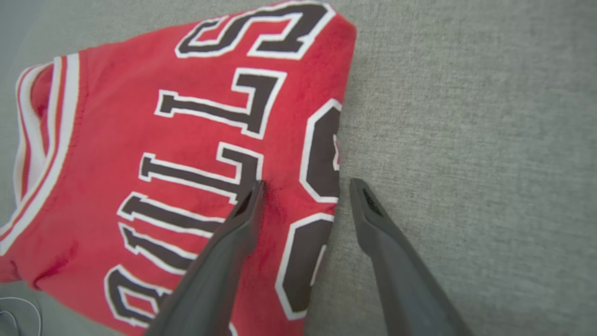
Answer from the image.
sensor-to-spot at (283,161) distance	9 cm
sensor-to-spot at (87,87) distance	13 cm
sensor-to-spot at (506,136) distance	8 cm
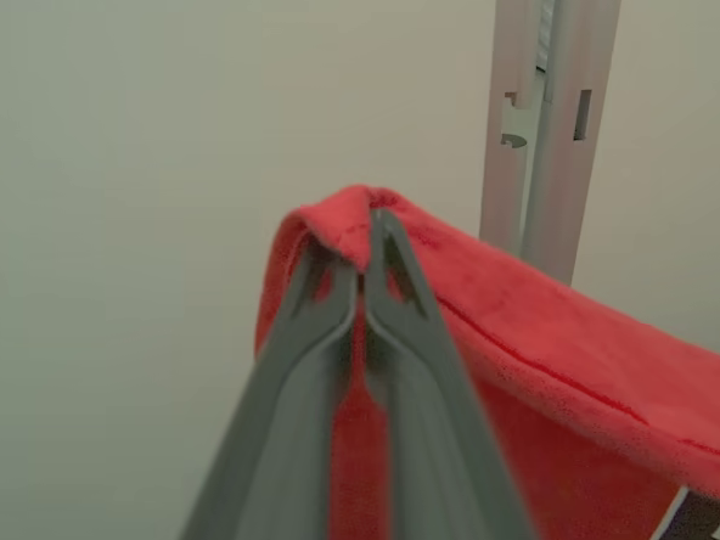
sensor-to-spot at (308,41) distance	32 cm
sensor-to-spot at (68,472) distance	46 cm
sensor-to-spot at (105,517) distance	49 cm
